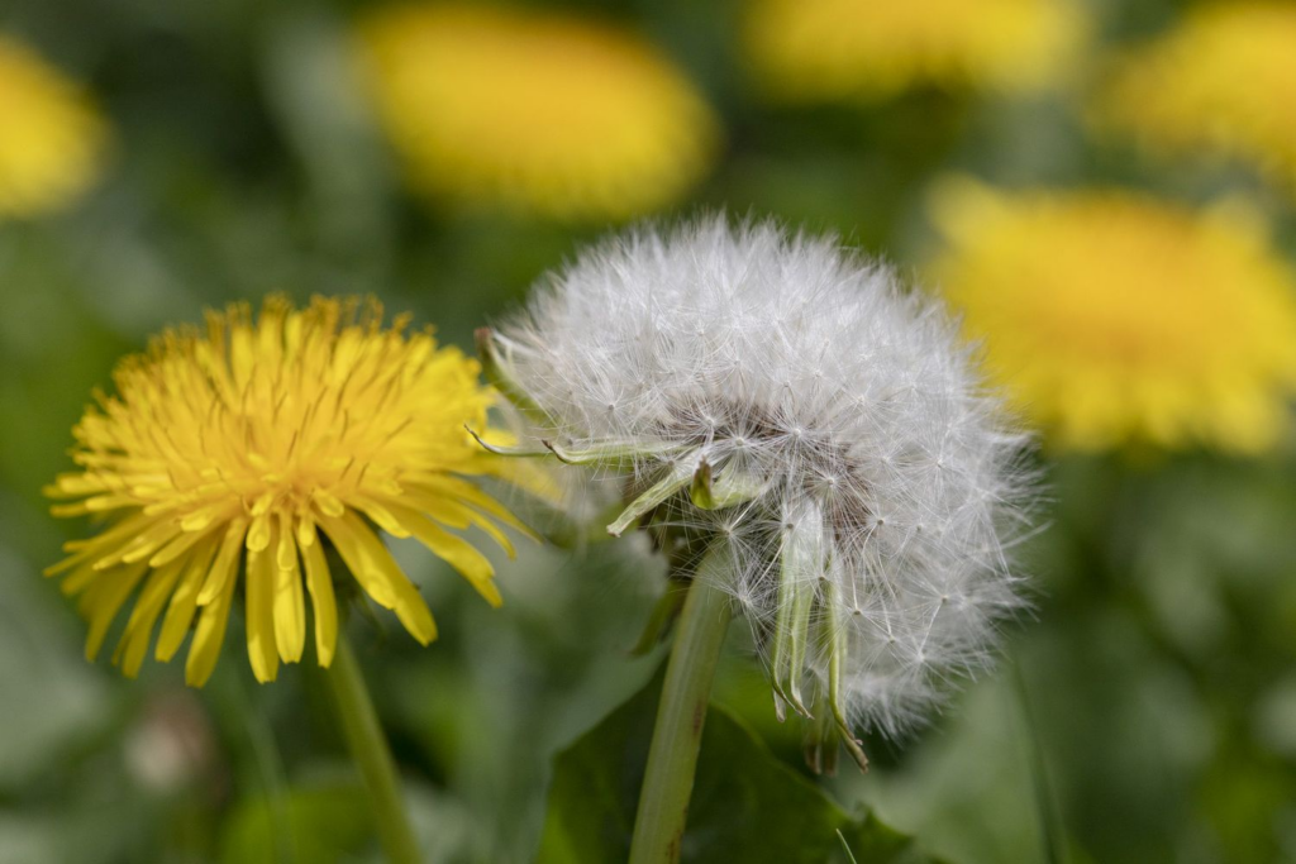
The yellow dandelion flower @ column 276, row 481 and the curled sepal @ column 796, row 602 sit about 0.04 metres from each other.
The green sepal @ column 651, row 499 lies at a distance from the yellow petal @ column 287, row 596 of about 0.03 metres.
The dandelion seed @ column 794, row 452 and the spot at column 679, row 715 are 0.02 metres apart.
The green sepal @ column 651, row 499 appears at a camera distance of 0.14 metres.
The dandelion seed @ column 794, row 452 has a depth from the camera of 0.15 metres.
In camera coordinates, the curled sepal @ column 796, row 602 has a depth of 0.14 metres.
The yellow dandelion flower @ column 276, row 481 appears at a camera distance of 0.15 metres.
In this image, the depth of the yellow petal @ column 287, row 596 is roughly 0.15 metres.
